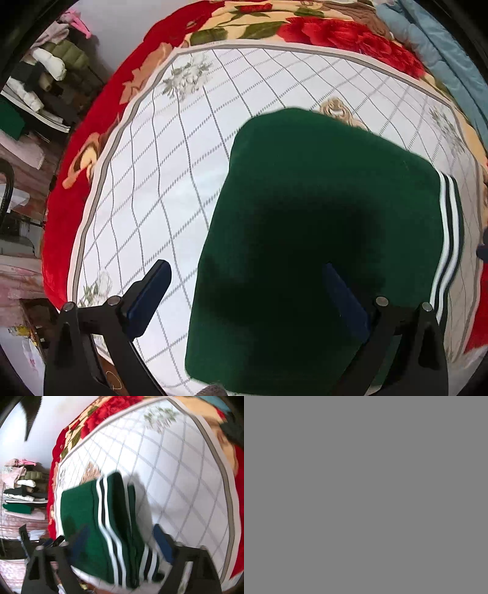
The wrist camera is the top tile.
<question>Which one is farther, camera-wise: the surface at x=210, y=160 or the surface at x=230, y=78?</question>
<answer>the surface at x=230, y=78</answer>
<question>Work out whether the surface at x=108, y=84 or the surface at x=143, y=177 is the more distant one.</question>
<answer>the surface at x=108, y=84</answer>
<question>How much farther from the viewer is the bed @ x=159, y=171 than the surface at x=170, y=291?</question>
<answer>5.1 cm</answer>
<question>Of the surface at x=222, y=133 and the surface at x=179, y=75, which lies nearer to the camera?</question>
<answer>the surface at x=222, y=133</answer>
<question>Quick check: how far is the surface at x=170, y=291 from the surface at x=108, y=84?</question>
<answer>62.0 cm</answer>
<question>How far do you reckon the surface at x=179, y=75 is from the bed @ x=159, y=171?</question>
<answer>24.2 cm</answer>
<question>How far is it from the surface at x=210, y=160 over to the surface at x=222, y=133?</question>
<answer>4.6 cm</answer>
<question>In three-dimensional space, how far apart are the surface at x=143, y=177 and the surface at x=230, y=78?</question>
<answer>23.1 cm</answer>
